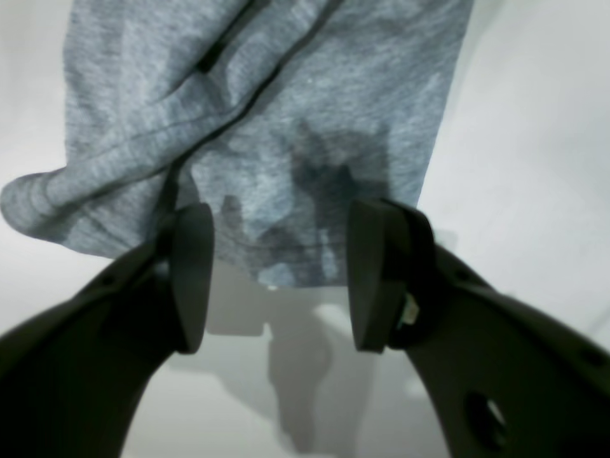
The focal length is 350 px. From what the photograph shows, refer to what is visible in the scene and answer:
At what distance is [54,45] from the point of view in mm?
149

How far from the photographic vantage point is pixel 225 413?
0.236 metres

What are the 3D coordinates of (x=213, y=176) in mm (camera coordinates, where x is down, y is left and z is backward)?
(-21, 38, -139)

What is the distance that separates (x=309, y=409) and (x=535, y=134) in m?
0.200

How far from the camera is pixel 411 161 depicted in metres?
0.147

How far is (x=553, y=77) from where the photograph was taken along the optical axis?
0.138 meters

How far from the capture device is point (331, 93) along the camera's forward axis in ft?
0.456

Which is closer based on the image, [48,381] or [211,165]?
[48,381]

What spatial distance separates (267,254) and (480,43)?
11.6 centimetres

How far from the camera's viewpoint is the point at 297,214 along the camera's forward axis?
144 millimetres

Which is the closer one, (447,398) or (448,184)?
(447,398)

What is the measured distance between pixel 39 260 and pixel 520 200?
26.0cm

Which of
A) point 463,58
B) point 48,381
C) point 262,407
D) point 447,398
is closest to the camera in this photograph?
point 48,381

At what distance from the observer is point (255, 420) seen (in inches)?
9.30

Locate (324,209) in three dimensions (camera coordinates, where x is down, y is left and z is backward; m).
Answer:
(-0.008, -0.008, -0.144)

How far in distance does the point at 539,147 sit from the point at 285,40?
113 mm

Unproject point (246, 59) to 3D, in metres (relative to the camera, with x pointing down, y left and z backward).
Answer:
(-0.064, 0.023, -0.130)

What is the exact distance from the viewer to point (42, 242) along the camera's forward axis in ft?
0.632

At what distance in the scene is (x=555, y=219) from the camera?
0.160 m

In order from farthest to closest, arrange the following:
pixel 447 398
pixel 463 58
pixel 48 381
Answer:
pixel 463 58 > pixel 447 398 > pixel 48 381

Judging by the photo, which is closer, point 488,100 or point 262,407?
point 488,100

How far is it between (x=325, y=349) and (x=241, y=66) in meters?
0.157

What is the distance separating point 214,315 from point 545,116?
0.189 meters
